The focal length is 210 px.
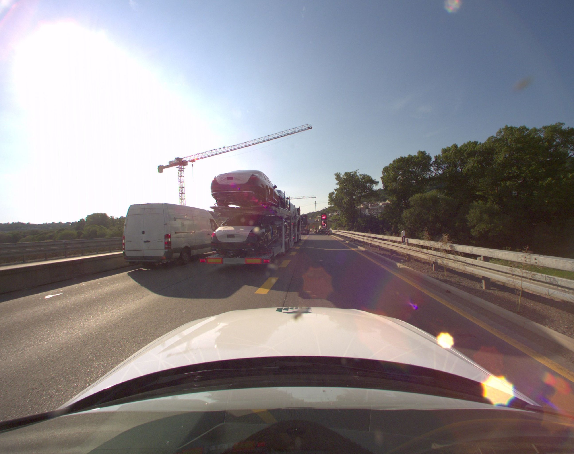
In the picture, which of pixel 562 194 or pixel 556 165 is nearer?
pixel 562 194

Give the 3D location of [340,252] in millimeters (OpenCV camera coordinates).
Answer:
(2769, 1505, 12135)

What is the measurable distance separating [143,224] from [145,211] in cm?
47

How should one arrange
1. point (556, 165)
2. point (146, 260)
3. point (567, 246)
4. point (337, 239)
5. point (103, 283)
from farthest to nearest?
point (556, 165), point (567, 246), point (337, 239), point (146, 260), point (103, 283)

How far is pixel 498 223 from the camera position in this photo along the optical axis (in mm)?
46372

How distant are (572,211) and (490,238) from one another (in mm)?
16005

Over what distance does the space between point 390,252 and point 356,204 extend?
7070 centimetres

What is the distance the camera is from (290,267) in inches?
321

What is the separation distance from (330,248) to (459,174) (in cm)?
6369

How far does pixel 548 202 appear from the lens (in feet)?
164

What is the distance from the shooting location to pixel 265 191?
8.09 metres

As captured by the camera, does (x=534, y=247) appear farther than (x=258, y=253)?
Yes

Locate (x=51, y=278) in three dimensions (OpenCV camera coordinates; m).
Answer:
(-7.17, 1.55, 6.44)

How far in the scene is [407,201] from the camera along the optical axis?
72796mm

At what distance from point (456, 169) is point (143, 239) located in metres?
80.1

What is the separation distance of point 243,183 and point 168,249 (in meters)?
4.16

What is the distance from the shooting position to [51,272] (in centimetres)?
648

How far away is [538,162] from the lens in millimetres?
48007

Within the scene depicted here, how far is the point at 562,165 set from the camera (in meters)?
57.7

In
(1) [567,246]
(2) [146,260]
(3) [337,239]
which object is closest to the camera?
(2) [146,260]

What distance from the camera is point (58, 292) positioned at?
5.43 metres

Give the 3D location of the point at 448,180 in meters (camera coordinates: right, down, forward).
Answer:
(43.73, -12.36, 59.61)

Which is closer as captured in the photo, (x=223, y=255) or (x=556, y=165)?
(x=223, y=255)
